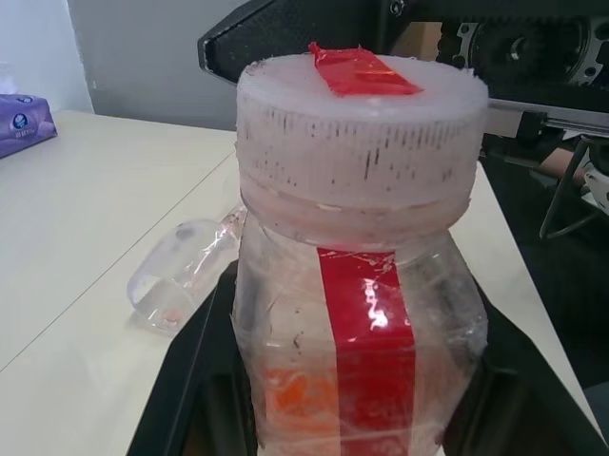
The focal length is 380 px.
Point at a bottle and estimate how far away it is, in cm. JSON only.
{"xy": [341, 382], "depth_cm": 5.9}
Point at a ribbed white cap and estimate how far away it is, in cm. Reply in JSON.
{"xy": [373, 171], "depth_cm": 5.4}
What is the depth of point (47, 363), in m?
0.25
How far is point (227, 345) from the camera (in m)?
0.06
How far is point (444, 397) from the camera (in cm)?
6.2
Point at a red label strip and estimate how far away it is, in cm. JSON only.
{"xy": [366, 309], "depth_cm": 5.7}
